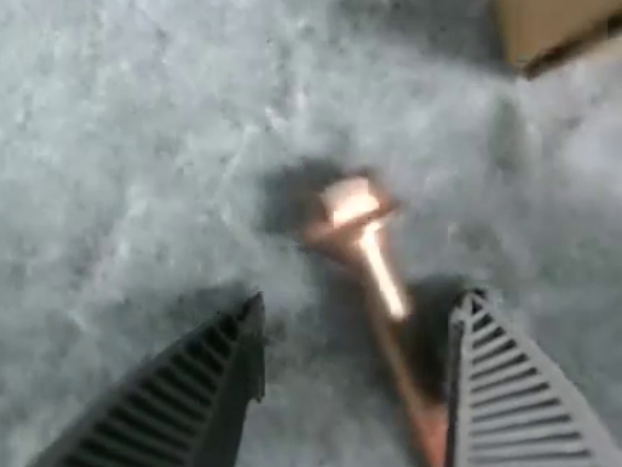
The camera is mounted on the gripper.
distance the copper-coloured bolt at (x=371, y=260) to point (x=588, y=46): 2.1 in
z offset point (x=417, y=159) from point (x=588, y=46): 0.9 in
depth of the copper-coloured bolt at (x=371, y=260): 5.0 in
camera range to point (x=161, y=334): 5.2 in
